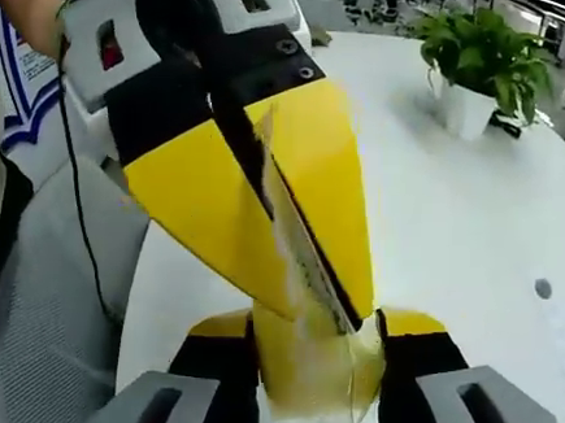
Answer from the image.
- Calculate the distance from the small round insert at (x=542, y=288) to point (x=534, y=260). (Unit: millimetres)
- 57mm
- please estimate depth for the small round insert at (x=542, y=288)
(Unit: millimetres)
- 266mm
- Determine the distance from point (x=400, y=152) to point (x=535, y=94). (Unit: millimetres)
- 363mm
